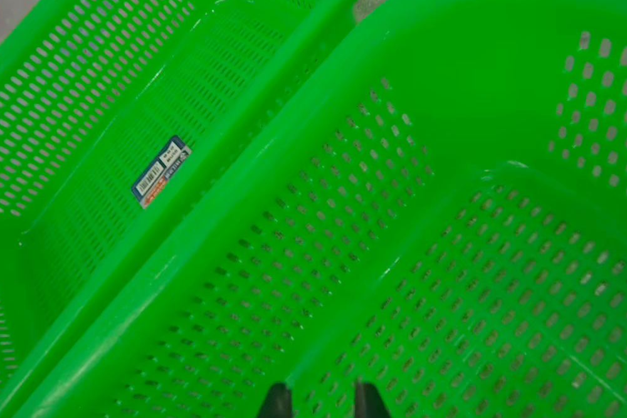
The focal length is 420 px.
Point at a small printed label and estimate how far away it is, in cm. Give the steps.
Position in the image: (173, 150)
Edge pixels: (138, 200), (183, 142)
Span in pixels = √((183 − 138)² + (200 − 142)²) = 73 px
Actual span ≈ 5.6 cm
Depth = focal length × actual span / span in pixels = 420 × 5.6 / 73 = 32.2 cm
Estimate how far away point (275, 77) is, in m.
0.197
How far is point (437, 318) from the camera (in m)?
0.208
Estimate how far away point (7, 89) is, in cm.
33.7
